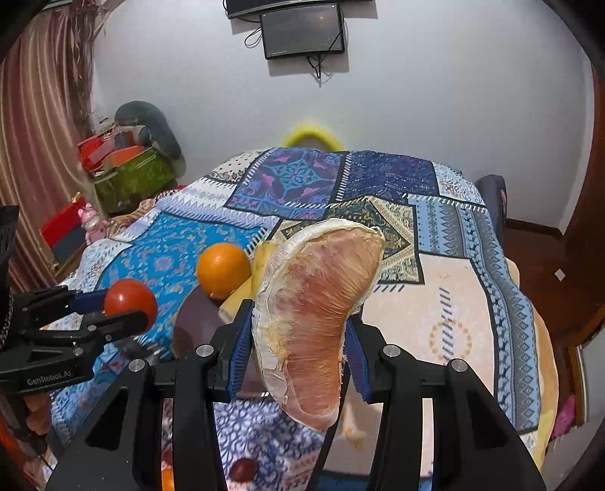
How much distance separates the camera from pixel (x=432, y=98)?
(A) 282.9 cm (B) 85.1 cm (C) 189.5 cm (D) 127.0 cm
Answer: (B)
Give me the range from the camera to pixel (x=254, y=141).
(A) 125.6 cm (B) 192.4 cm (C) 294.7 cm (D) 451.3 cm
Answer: (A)
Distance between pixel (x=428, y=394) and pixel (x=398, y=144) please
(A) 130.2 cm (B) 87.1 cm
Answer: (A)
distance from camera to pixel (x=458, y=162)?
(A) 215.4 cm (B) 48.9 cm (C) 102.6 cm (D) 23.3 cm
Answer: (C)
